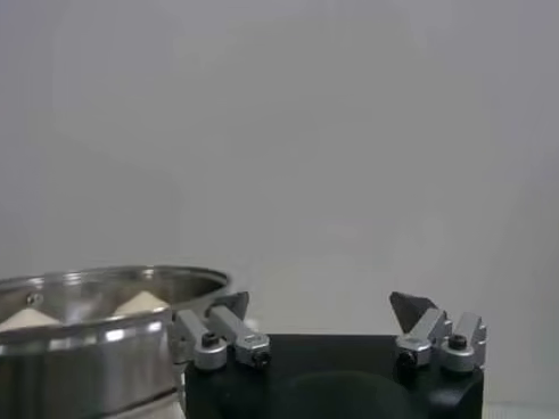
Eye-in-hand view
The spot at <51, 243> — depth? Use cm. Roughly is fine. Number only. 82
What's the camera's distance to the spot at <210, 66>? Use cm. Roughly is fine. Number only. 68
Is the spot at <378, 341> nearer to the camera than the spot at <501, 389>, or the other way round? spot at <378, 341>
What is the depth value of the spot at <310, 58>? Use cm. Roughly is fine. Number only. 61
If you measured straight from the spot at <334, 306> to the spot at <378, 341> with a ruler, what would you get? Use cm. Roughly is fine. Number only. 45
